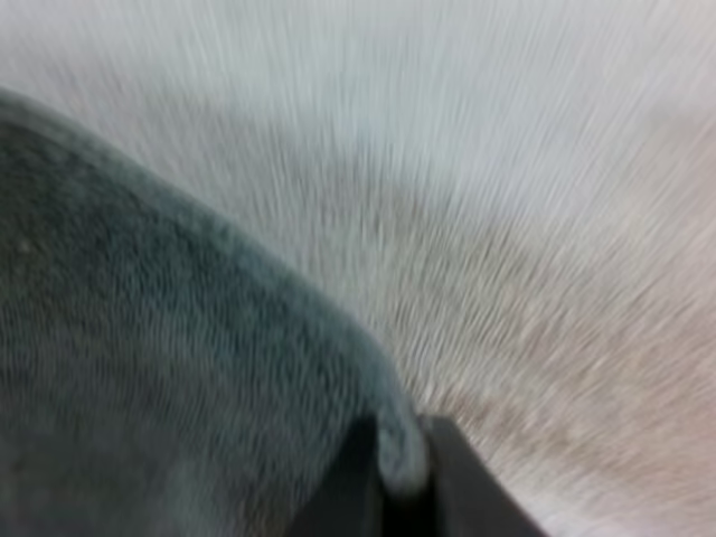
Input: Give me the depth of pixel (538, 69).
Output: 240 millimeters.
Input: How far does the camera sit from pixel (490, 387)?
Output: 247 millimeters.
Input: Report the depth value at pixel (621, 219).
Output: 239 millimeters.
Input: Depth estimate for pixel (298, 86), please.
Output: 260 millimeters.
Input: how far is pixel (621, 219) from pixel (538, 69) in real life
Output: 60 millimeters.
